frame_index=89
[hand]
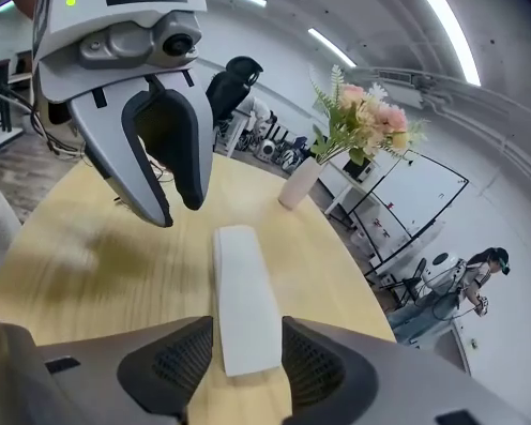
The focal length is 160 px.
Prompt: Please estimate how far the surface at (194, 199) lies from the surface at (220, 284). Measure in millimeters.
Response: That's roughly 90 millimeters.

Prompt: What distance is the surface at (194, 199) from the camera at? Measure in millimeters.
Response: The camera is 135 millimeters from the surface at (194, 199).

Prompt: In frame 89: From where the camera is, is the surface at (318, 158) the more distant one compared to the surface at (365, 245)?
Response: no

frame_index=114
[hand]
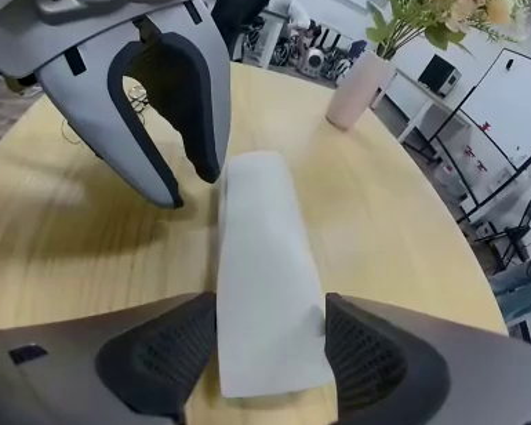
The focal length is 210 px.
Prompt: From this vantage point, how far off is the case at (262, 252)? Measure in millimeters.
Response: Roughly 138 millimeters.

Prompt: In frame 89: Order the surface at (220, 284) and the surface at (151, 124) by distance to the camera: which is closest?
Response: Pretty sure it's the surface at (151, 124).

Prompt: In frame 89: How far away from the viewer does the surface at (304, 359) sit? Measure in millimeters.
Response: 61 millimeters from the camera.

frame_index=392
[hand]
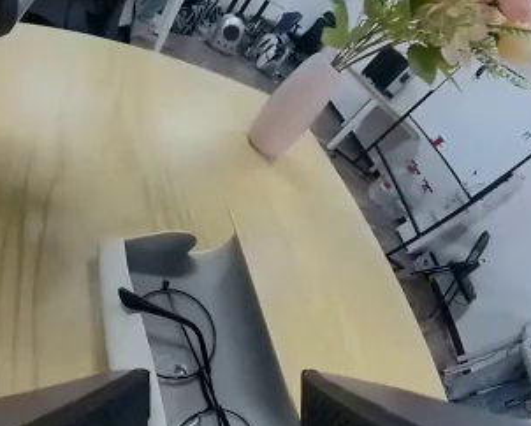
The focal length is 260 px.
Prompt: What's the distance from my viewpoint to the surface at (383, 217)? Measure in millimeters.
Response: Around 2836 millimeters.

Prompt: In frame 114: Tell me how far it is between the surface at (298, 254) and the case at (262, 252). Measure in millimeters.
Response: It's about 24 millimeters.

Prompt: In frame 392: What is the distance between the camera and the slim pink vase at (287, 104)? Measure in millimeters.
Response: Roughly 305 millimeters.

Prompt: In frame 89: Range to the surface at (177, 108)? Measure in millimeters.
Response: The surface at (177, 108) sits about 107 millimeters away.

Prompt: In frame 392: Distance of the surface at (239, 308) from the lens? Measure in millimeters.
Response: Roughly 178 millimeters from the viewpoint.

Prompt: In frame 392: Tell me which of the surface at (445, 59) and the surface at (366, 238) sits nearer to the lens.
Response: It's the surface at (445, 59).

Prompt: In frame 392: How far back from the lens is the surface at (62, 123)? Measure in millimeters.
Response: Depth: 183 millimeters.

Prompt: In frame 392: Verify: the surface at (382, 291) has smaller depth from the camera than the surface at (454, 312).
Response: yes

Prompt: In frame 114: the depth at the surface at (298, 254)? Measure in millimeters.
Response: The surface at (298, 254) sits about 136 millimeters away.

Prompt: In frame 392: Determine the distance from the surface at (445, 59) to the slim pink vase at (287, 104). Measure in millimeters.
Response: About 171 millimeters apart.

